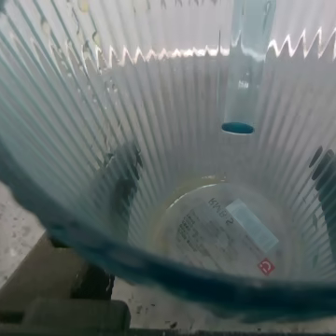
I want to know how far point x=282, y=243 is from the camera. approx. 0.144 m
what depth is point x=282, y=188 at approx. 0.151 m
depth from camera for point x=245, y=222 approx. 0.151 m
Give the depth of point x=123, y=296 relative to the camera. approx. 0.144 m
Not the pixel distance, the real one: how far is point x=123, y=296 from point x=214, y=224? approx. 0.055 m
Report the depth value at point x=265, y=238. approx. 0.147 m
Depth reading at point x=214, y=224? approx. 0.152 m
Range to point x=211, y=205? approx. 0.157 m
